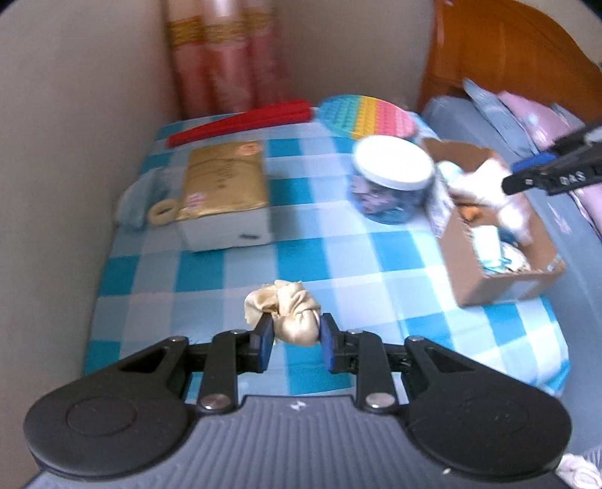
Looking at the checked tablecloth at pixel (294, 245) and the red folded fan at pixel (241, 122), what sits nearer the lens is the checked tablecloth.
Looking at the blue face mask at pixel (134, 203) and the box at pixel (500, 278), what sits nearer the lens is the box.
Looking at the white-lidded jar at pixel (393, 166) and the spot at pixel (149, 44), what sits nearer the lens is the white-lidded jar at pixel (393, 166).
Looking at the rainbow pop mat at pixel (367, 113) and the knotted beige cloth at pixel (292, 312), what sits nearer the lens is the knotted beige cloth.
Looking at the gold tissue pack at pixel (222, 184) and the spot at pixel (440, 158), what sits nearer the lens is the gold tissue pack at pixel (222, 184).
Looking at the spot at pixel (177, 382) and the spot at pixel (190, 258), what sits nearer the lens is the spot at pixel (177, 382).
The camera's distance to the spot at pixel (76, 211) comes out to 0.24 m.
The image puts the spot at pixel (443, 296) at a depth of 0.28 m.
